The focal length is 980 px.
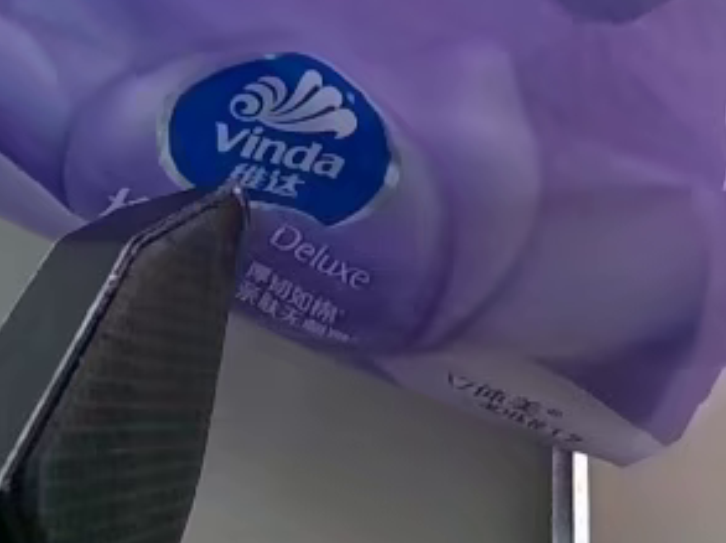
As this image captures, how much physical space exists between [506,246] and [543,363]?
0.015 metres

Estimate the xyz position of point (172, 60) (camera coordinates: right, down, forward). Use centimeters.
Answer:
(-2.2, -2.5, 11.4)

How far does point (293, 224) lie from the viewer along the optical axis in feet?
0.376

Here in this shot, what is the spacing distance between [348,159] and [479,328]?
0.025 meters

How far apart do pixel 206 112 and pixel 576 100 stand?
0.140ft

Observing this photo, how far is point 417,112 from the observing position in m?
0.106

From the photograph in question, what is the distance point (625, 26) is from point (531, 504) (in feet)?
0.223

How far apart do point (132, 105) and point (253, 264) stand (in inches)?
0.93

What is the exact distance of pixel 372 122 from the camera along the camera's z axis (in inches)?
4.25

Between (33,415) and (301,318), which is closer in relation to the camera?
(33,415)

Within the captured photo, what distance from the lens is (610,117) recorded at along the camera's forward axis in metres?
0.099

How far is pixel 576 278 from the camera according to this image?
107mm

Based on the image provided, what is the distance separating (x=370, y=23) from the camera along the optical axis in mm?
105

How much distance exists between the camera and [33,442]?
6.4 cm

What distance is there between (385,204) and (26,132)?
0.149 ft

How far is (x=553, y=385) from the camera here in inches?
4.48

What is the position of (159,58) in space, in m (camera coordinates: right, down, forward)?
(-0.024, -0.025, 0.114)

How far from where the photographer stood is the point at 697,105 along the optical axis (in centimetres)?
9.5

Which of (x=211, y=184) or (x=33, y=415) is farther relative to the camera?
(x=211, y=184)

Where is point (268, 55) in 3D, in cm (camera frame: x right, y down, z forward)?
(-1.1, -2.5, 11.0)
